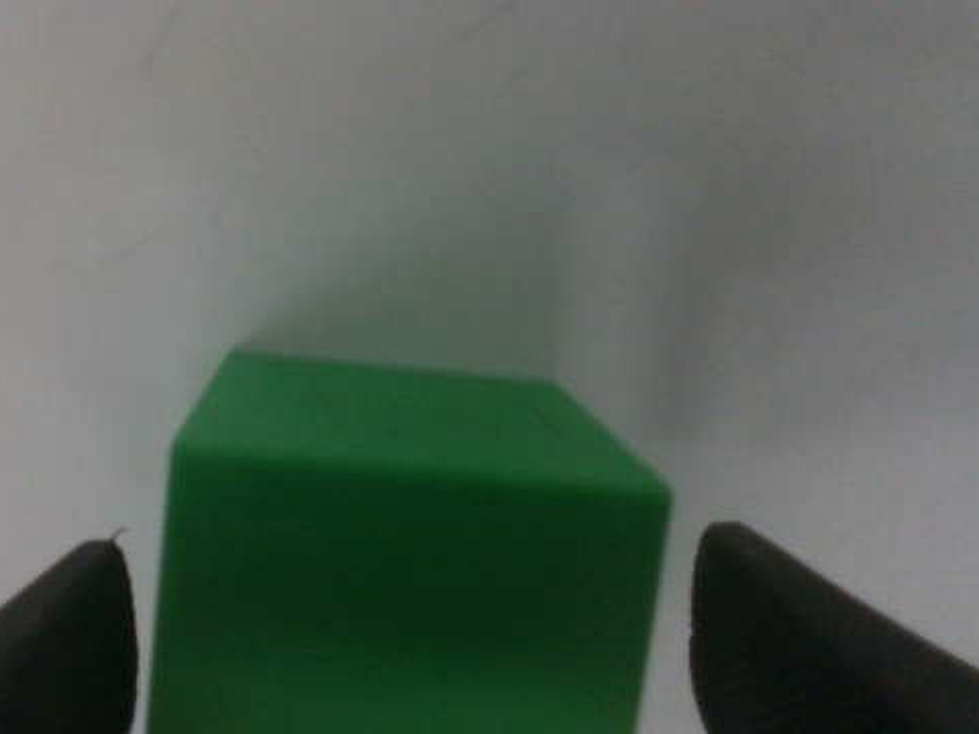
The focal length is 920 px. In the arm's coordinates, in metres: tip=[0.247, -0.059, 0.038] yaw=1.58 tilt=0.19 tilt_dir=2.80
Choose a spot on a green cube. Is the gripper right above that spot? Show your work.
Green cube: pixel (413, 551)
Spot straight below the gripper: (420, 593)
Offset right in the picture ≈ -0.002 m
Offset up in the picture ≈ 0.013 m
Picture right, in the arm's axes = (cos(yaw), sin(yaw)) = (cos(1.58), sin(1.58)) = (-0.009, 1.000)
Picture up, in the arm's axes = (-sin(yaw), cos(yaw)) = (-1.000, -0.009)
Move = offset right × picture right + offset up × picture up = -0.002 × (-0.009, 1.000) + 0.013 × (-1.000, -0.009) = (-0.013, -0.002) m
Target = tip + move = (0.247, -0.059) + (-0.013, -0.002) = (0.234, -0.061) m
Distance to move = √((-0.013)² + (-0.002)²) = 0.013 m
Lined up (within 0.02 m)? 0.013 < 0.02, so yes
